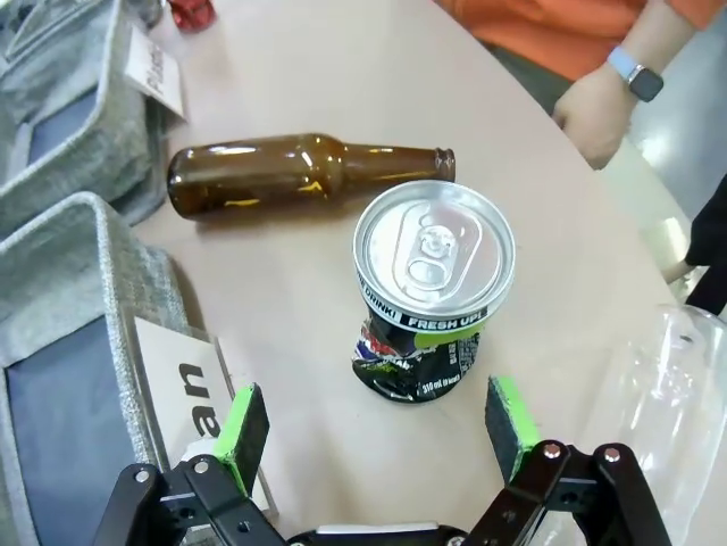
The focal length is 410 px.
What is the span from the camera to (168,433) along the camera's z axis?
0.549 feet

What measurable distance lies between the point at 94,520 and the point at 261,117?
0.348m

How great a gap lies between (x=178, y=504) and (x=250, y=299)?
195 millimetres

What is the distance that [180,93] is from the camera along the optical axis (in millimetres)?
357

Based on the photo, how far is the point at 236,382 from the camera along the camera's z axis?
0.250 metres

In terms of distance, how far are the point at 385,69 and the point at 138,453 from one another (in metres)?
0.355

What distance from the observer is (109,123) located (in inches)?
9.19

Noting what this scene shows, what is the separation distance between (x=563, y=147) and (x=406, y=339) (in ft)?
0.842

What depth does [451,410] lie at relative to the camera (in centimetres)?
23.1

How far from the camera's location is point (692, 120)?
4.293 feet

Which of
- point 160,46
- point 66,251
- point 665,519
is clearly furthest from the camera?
point 160,46

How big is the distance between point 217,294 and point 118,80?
19.1 centimetres

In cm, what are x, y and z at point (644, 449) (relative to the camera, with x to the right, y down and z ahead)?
(17.8, 10.7, 20.4)

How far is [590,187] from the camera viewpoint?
0.281 meters

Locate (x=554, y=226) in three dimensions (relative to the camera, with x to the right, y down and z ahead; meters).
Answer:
(0.135, -0.039, 0.271)

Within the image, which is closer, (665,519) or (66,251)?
(665,519)

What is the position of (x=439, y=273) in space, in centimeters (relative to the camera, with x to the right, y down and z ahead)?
(2.3, -0.3, 12.9)

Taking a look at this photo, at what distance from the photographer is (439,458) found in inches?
8.69

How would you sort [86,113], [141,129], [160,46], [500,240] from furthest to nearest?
[160,46], [86,113], [141,129], [500,240]

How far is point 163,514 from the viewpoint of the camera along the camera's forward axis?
8.1 cm

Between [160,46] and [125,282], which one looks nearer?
[125,282]

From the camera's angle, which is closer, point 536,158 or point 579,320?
point 579,320

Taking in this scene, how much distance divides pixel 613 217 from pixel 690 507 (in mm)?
219
